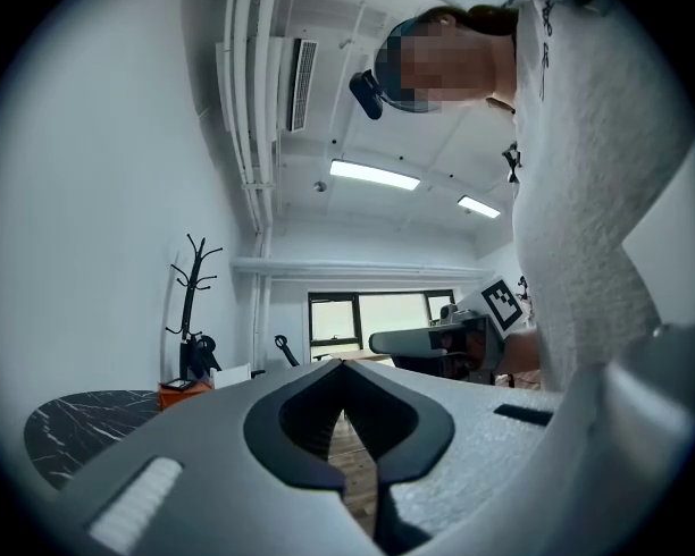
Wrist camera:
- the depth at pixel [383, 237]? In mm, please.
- ~3423 millimeters
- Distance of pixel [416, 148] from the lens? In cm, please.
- ~214.8 centimeters
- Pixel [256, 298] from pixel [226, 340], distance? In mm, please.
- ~733 millimeters
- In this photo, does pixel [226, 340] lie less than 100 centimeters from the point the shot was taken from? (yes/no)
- No
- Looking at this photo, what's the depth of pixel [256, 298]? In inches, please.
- ~93.2 inches
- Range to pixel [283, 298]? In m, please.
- ~2.698 meters
